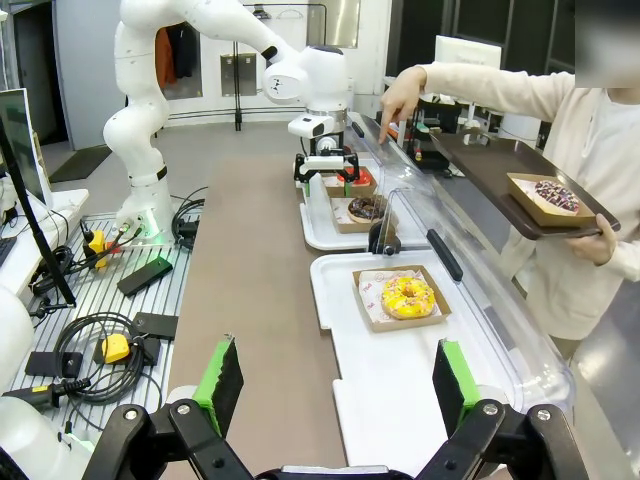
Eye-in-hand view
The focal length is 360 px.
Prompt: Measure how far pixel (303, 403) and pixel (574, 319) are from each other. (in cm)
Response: 66.0 centimetres

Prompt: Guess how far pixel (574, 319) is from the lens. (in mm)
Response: 696 millimetres

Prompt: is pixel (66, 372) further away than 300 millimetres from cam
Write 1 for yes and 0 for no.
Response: 1

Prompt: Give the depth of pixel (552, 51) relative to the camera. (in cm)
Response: 331.8 centimetres

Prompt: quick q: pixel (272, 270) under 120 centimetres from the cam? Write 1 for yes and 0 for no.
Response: 1

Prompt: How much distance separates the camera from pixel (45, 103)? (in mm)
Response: 3376 millimetres

